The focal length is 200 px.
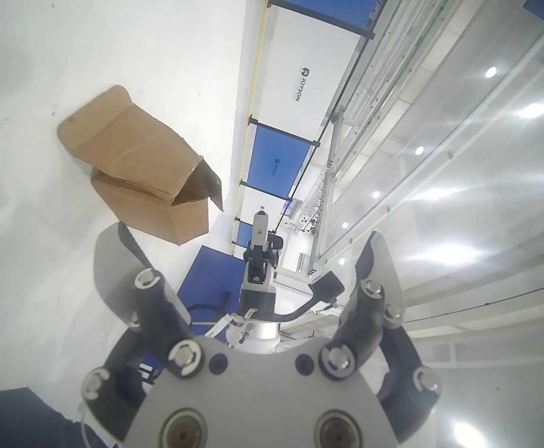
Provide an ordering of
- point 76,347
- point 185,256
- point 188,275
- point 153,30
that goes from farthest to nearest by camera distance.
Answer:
point 188,275 → point 185,256 → point 76,347 → point 153,30

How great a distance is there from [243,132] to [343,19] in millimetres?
1882

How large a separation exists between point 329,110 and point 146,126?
3.274 metres

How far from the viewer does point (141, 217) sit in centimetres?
22.0

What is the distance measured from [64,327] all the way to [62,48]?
0.883 ft

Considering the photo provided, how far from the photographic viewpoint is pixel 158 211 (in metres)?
0.200

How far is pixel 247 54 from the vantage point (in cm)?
217.3

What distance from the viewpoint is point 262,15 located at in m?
2.117

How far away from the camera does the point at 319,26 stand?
2.178 meters

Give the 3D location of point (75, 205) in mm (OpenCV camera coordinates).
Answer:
(-175, -17, 180)

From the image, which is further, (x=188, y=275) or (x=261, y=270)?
(x=188, y=275)

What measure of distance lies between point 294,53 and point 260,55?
0.454 meters

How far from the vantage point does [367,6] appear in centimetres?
189.2

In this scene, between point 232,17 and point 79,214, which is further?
point 232,17

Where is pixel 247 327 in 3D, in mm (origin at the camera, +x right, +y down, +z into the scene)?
(-23, 144, 279)

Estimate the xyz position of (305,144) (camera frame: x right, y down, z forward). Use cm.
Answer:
(68.2, -132.4, 334.6)

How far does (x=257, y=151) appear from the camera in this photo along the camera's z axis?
12.396ft

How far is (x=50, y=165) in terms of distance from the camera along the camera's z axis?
145 mm

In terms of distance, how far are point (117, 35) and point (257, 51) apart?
3.033 m

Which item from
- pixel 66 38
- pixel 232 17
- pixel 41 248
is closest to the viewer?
pixel 66 38

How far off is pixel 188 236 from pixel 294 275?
7393mm

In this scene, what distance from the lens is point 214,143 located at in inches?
18.44
